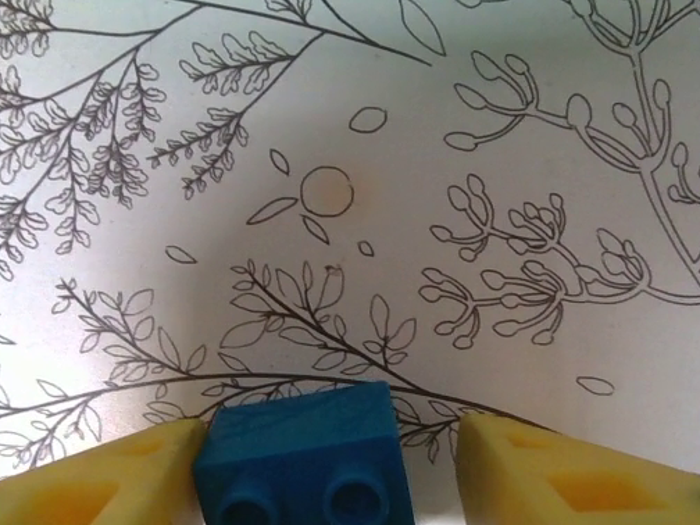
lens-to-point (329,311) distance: 96 millimeters.
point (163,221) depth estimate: 92 millimeters.
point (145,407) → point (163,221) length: 35 millimeters.
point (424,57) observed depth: 88 millimeters.
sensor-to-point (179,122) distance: 89 millimeters.
